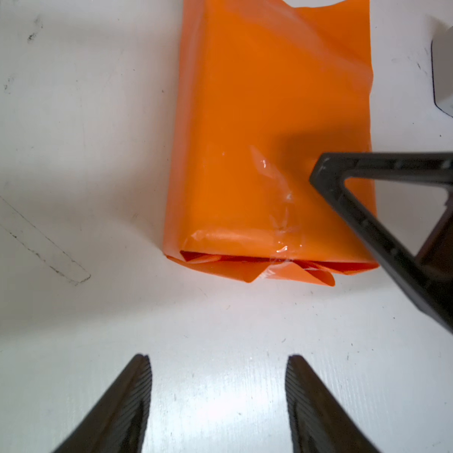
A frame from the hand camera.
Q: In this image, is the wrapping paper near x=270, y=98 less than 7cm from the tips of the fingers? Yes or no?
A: no
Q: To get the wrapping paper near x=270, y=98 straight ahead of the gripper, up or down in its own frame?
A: up
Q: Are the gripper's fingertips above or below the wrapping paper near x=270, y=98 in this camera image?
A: below
